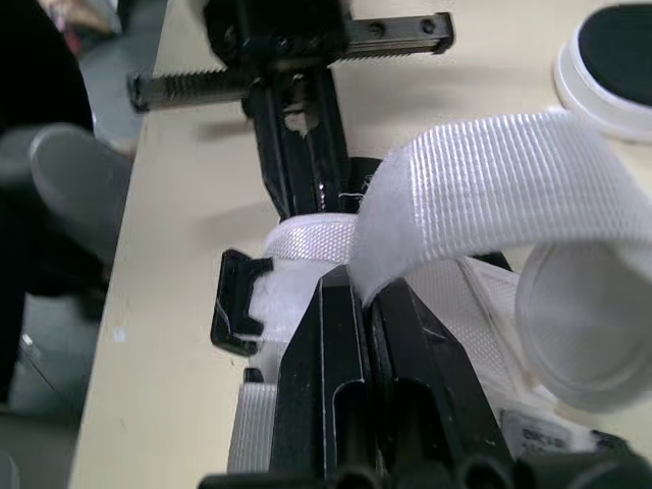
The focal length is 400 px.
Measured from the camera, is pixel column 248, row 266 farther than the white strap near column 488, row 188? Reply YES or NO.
YES
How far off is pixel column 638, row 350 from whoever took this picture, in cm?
It's 8.0 centimetres away.
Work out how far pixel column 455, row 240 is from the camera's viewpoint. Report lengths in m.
0.061 metres or so.
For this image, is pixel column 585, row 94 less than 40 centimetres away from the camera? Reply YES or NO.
YES
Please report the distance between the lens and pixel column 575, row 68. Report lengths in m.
Estimated at 0.204 metres.
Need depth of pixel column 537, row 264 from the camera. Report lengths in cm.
It's roughly 9.5 centimetres from the lens.
